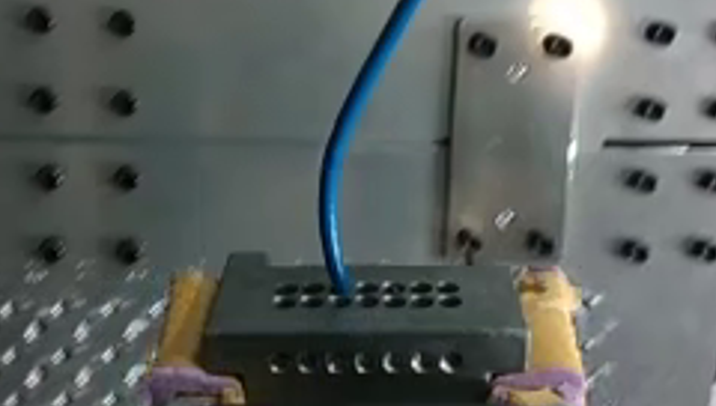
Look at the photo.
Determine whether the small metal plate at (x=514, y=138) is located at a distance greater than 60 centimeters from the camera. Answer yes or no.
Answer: no
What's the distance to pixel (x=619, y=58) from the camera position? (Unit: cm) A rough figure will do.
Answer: 37 centimeters
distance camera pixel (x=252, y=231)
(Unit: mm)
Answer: 373 millimeters
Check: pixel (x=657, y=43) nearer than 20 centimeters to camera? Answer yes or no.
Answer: no
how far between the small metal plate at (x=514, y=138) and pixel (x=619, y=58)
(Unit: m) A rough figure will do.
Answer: 0.05 meters
